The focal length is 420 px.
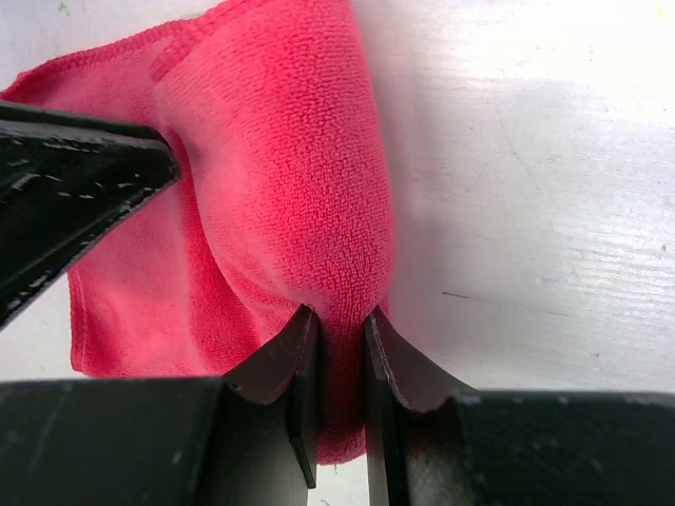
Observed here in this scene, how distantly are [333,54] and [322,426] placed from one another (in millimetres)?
107

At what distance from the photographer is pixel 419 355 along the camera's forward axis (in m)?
0.09

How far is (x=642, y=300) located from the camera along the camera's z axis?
0.437 ft

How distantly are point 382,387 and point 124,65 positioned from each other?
167mm

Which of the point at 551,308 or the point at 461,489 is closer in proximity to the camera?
the point at 461,489

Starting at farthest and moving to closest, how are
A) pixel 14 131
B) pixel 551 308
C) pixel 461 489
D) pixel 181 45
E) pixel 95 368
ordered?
pixel 95 368, pixel 551 308, pixel 181 45, pixel 14 131, pixel 461 489

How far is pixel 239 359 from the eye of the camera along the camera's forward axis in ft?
0.56

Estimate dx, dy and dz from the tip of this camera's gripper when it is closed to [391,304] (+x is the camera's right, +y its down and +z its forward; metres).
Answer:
(0.020, 0.000, 0.018)

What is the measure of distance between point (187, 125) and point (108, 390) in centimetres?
11.7

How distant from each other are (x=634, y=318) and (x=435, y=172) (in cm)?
8.2

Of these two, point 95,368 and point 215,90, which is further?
point 95,368

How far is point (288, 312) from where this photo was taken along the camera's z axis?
0.445 ft

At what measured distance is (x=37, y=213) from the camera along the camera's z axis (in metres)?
0.11

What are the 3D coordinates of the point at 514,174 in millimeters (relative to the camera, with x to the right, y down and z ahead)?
(55, -28, 135)

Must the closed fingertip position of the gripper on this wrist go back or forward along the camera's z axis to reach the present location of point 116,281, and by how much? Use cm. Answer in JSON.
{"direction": "forward", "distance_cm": 5.0}

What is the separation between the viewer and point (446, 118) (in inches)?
5.42

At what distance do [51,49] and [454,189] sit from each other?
195 millimetres

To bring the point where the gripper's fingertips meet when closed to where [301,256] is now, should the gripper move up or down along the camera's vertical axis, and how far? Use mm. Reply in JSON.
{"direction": "up", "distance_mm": 19}

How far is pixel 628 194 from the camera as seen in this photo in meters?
0.12

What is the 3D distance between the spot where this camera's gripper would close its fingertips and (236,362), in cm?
5.5

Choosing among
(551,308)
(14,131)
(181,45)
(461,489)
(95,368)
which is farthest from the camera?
(95,368)

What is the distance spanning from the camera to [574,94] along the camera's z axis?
0.12m

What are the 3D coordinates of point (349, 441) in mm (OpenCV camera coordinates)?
(1, 57, 129)

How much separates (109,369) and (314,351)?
0.542ft

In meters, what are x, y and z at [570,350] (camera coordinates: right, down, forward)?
(0.080, 0.032, 0.147)

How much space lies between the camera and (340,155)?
0.381ft

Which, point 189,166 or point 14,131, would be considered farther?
point 189,166
